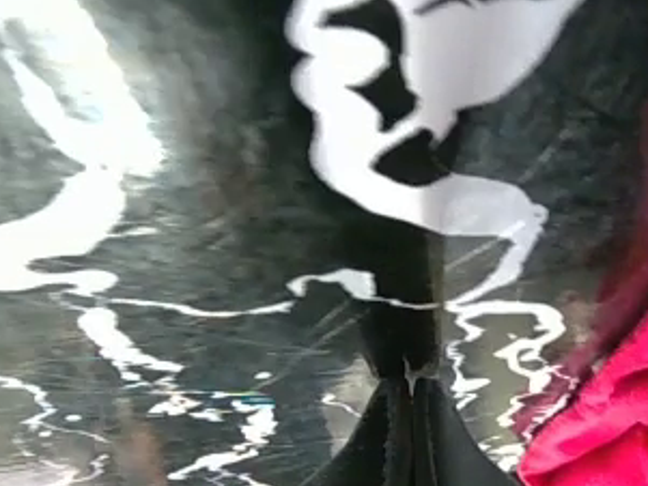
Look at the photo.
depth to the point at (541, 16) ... 2.6 inches
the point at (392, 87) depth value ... 2.8 inches
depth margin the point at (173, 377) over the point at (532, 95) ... 2.1 inches
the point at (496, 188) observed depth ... 3.5 inches
